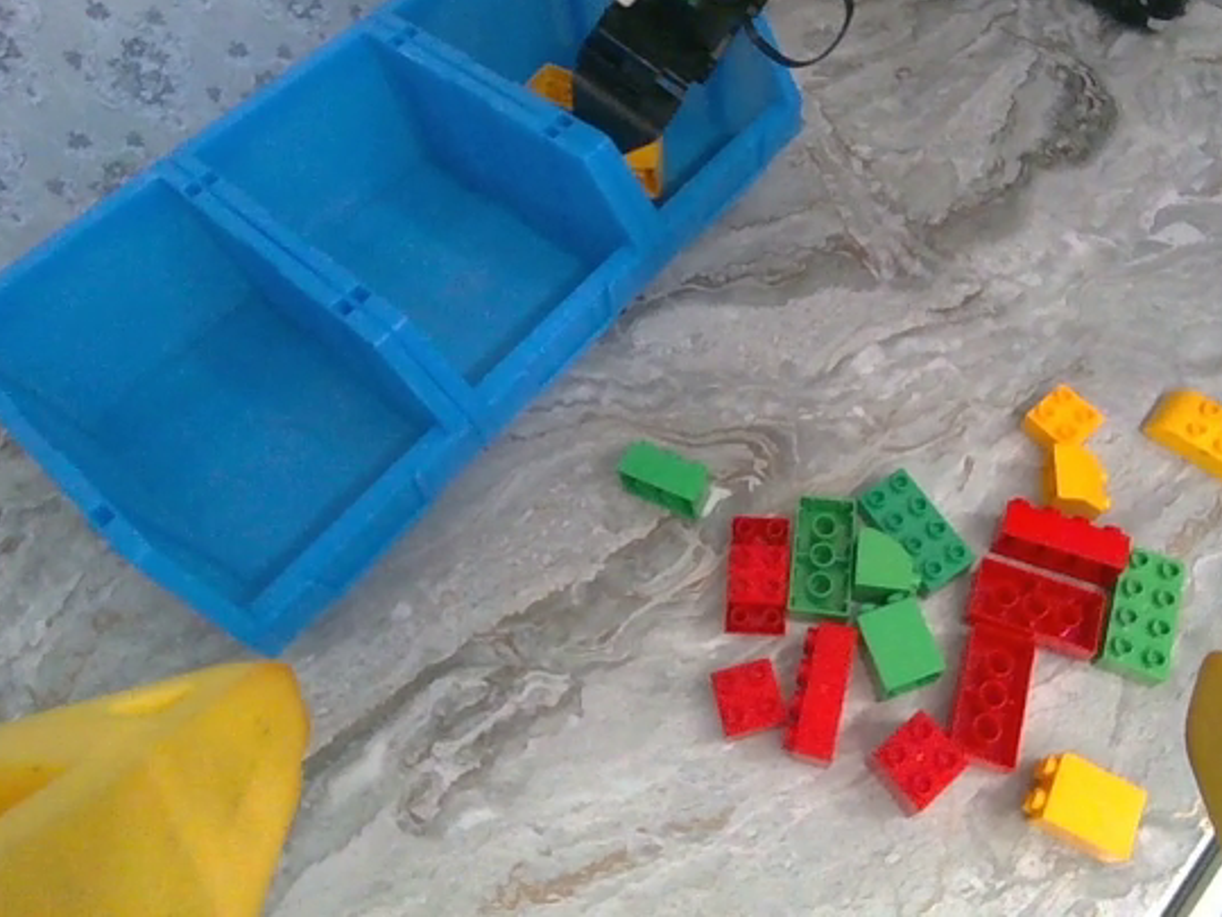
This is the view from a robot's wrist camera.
Q1. Imagine someone sliding the green lego at column 655, row 474 over to the green brick at column 1141, row 628. Right or left, in the image?
A1. right

Q2. Going by the photo, to move the green lego at column 655, row 474 to where the red lego at column 1042, row 537 is, would you go right or left?
A2. right

Q3. Picture-wise, is the red lego at column 1042, row 537 up or down from the blue tray at column 272, row 345?
A3. down

Q4. To place the blue tray at column 272, row 345 at the green brick at column 1141, row 628, would a person move it down or up in the picture?
A4. down

Q5. which way does the blue tray at column 272, row 345 need to move to get to the green brick at column 1141, row 628? left or right?
A5. right

Q6. Answer up or down. In the frame, which way is the green lego at column 655, row 474 from the green brick at column 1141, row 628?
A6. up

Q7. Would the gripper, opening to 3 in, be too small for the red lego at column 1042, row 537?
A7. no

